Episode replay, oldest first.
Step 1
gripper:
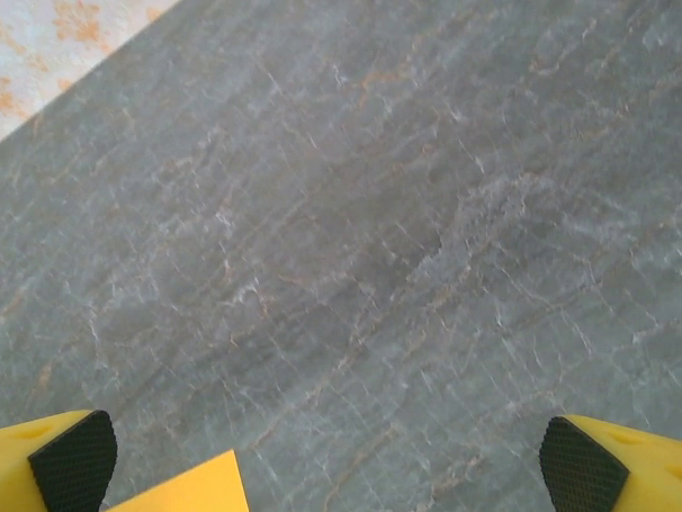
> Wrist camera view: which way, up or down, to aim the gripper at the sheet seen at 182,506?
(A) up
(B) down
(B)
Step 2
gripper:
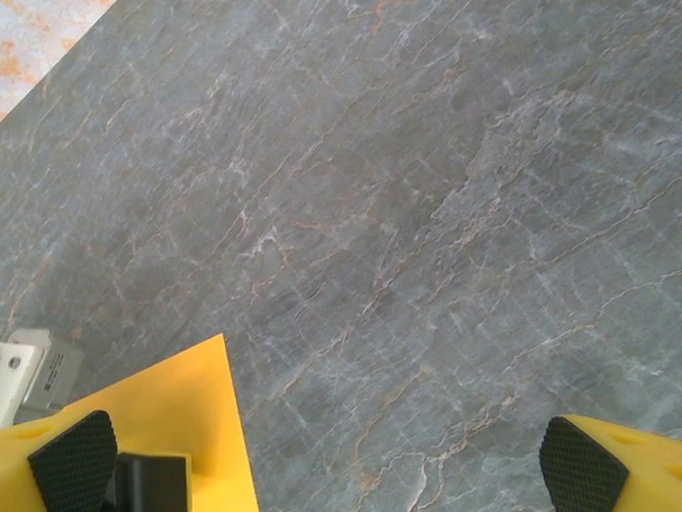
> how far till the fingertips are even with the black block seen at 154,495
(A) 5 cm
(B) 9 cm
(B)
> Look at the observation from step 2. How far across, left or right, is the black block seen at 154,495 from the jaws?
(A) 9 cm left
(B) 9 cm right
(A)
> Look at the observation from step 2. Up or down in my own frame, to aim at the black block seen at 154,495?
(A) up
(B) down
(B)
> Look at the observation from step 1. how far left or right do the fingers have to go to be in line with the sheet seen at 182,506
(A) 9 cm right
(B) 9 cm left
(B)
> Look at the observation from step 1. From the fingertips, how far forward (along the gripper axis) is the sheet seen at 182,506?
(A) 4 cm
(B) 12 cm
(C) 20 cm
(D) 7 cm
(B)
